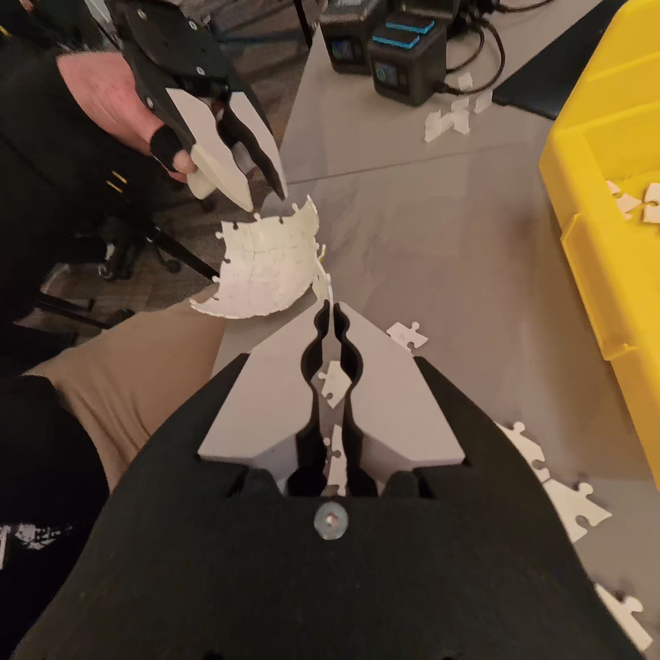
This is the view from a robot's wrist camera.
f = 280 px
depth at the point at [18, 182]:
24.2 cm.
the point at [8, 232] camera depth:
25.3 cm.
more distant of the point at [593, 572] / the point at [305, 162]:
The point at [305, 162].
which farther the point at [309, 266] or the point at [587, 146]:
The point at [309, 266].
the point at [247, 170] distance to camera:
26.9 cm.
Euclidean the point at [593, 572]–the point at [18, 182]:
48.9 cm.
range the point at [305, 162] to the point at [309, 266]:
17.9 cm.
